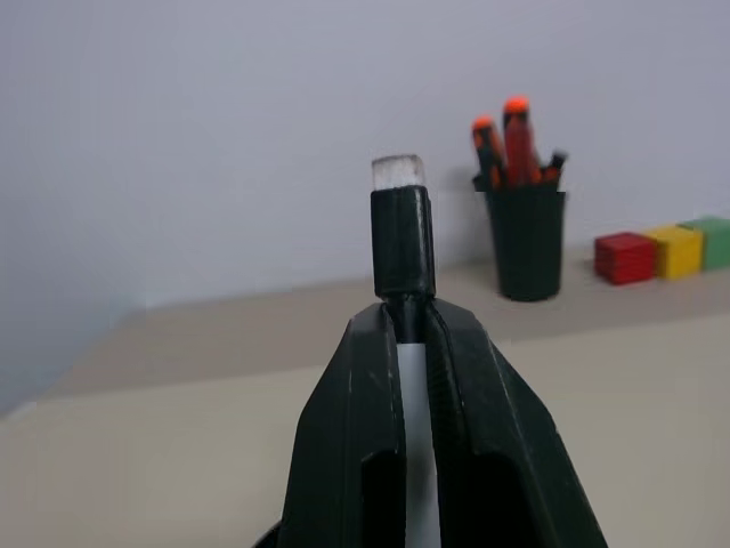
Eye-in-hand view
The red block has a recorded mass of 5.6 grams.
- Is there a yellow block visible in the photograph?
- Yes, a yellow block is visible.
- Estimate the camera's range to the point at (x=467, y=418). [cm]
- Estimated at 6.2cm.
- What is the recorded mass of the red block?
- 5.6 grams
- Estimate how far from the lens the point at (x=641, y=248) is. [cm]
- Close to 44.5cm.
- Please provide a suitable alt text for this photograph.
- A dark gripper holds a black and white object upright before a pale table with a cup of tools and colored blocks.
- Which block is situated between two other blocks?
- The yellow block
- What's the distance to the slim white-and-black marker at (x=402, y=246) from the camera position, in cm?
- It's roughly 10.8cm from the lens.
